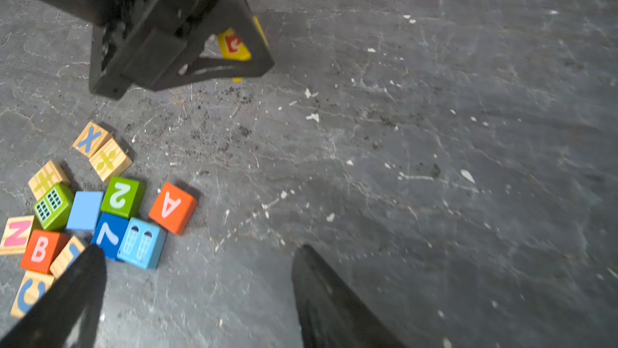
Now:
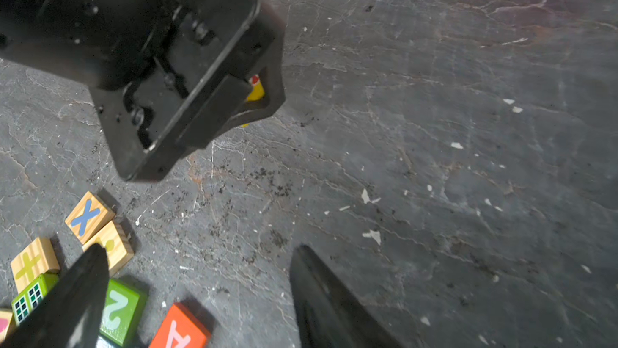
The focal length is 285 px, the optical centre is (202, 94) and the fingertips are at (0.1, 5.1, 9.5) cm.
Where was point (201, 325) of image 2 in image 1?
[189, 192]
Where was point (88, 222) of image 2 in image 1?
[92, 142]
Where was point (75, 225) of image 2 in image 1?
[81, 146]
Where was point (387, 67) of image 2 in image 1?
[322, 5]
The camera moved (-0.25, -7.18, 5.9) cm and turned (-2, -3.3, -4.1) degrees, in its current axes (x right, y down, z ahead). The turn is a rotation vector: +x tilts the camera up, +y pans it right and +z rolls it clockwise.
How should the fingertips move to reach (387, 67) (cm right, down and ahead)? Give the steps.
In image 1: (322, 5)
Lens distortion: small, but non-square pixels can throw off triangulation
Depth ≈ 25.1 cm
Right of the camera ≈ 16.3 cm
Down from the camera ≈ -2.2 cm
From the fingertips = (right, down, depth) − fingertips = (16.3, -2.2, 25.1) − (0.1, 5.1, 9.5) = (16.2, -7.3, 15.6) cm
Would the fingertips close on that exact spot? no
